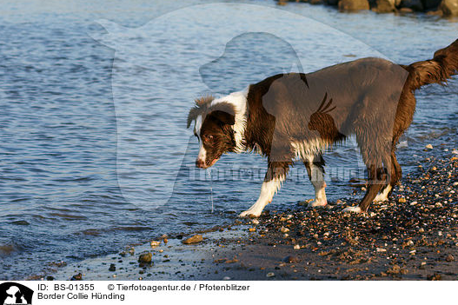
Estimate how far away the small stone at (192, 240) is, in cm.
651.6
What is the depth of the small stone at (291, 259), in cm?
578.5
